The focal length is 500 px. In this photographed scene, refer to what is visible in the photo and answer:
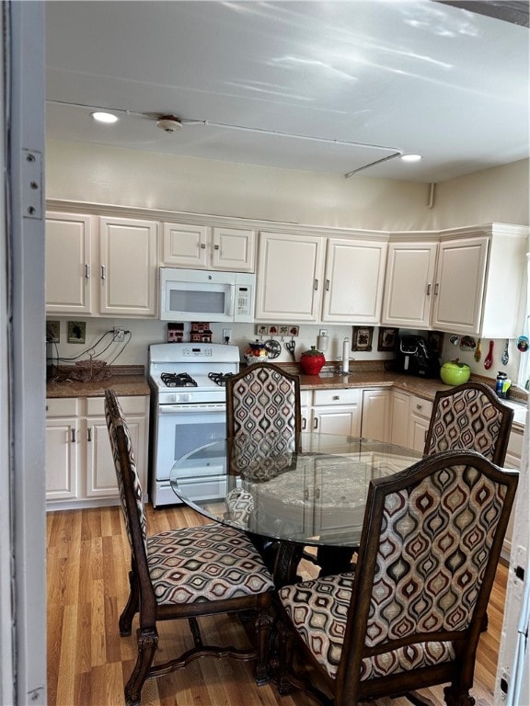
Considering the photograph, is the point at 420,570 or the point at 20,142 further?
the point at 420,570

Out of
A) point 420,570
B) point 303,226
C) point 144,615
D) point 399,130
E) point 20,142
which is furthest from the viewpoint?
point 303,226

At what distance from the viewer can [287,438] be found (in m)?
2.92

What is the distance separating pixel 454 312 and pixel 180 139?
90.2 inches

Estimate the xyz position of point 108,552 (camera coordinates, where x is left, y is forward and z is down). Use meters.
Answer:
(0.91, 2.88, 1.16)

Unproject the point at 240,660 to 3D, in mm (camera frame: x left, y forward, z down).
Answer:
(99, 2006, 1246)

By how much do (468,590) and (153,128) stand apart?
2962mm

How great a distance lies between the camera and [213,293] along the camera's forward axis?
3658 mm

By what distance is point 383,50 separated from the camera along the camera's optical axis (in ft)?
6.42

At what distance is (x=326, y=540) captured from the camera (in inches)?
70.4

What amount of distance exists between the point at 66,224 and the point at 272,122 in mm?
1512

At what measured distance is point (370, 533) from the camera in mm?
1303

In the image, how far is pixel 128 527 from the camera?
175 centimetres

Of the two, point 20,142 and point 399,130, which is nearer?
point 20,142

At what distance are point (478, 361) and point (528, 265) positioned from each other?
2.68 feet

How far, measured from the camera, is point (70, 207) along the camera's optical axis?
3293mm

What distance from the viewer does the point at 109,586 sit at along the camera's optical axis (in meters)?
2.55

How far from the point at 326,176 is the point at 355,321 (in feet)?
4.00

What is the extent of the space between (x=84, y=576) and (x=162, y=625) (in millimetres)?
573

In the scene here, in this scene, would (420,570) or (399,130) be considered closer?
(420,570)

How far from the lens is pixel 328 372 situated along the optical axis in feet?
14.0

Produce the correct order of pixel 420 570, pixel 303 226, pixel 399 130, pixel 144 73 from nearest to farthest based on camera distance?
pixel 420 570, pixel 144 73, pixel 399 130, pixel 303 226

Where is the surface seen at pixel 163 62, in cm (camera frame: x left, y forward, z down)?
(44, 215, -126)
